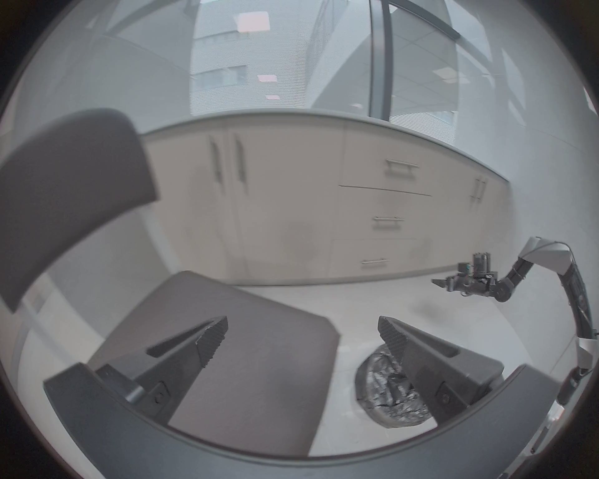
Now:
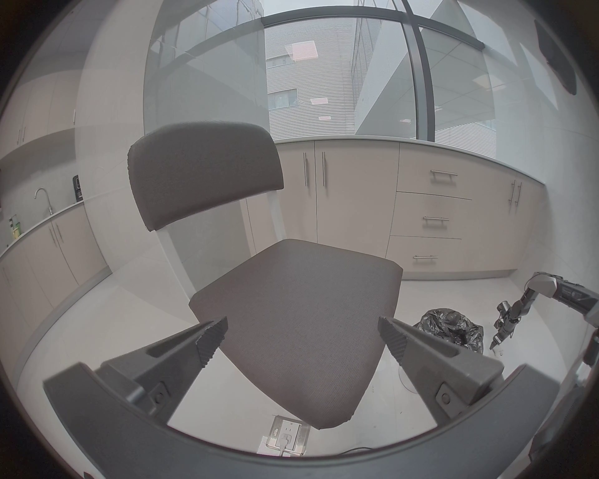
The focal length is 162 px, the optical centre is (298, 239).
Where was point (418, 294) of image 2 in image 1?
[368, 299]
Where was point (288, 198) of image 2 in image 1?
[194, 199]
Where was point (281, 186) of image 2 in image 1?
[155, 197]
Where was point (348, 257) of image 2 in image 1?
[252, 315]
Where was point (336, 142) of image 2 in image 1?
[256, 118]
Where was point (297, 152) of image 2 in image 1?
[201, 135]
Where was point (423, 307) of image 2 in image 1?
[374, 315]
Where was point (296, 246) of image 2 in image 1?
[184, 289]
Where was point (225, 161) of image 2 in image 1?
out of view
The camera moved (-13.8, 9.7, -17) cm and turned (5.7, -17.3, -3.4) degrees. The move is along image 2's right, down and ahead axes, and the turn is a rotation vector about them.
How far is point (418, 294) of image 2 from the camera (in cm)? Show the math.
Match in image 1: (368, 299)
Lens distortion: too large to triangulate
Depth: about 78.1 cm
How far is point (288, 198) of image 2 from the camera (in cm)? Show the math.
Match in image 1: (194, 199)
Lens distortion: too large to triangulate
Depth: about 78.2 cm
